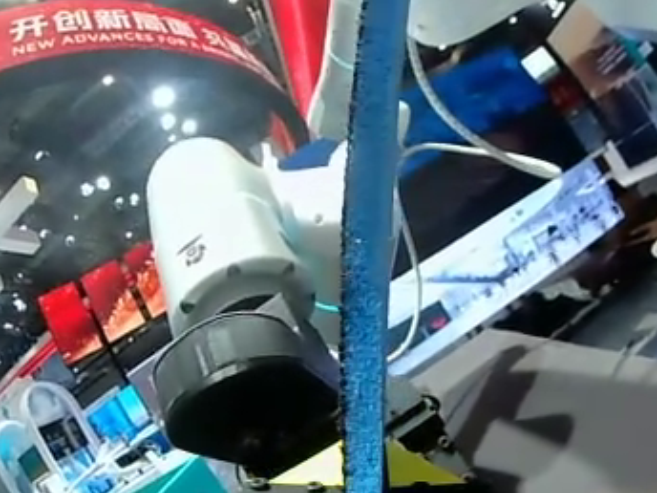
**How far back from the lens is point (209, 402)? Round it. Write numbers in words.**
Thirteen centimetres.

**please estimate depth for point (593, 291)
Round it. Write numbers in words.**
Two hundred sixty-nine centimetres.

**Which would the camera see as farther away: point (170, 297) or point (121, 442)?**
Point (121, 442).

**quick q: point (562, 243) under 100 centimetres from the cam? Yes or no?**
No.

